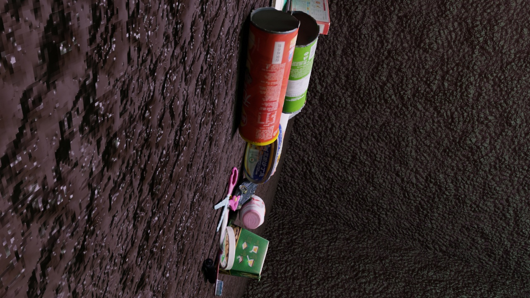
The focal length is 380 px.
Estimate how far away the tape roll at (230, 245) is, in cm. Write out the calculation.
Edge pixels: (231, 227), (226, 270)
Actual span across the line of sight ≈ 8.8 cm
Span in pixels = √((231 - 226)² + (270 - 227)²) = 43 px
Depth = focal length × actual span / span in pixels = 380 × 8.8 / 43 = 77.8 cm
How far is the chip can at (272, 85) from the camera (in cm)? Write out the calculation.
Edge pixels: (275, 8), (260, 145)
Actual span across the line of sight ≈ 21.2 cm
Span in pixels = √((275 - 260)² + (145 - 8)²) = 138 px
Depth = focal length × actual span / span in pixels = 380 × 21.2 / 138 = 58.4 cm
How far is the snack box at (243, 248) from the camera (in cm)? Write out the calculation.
Edge pixels: (245, 229), (236, 276)
Actual span across the line of sight ≈ 11.4 cm
Span in pixels = √((245 - 236)² + (276 - 229)²) = 48 px
Depth = focal length × actual span / span in pixels = 380 × 11.4 / 48 = 90.2 cm
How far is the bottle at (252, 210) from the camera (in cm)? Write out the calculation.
Edge pixels: (253, 195), (253, 229)
Actual span across the line of sight ≈ 8.2 cm
Span in pixels = 229 - 195 = 34 px
Depth = focal length × actual span / span in pixels = 380 × 8.2 / 34 = 91.6 cm
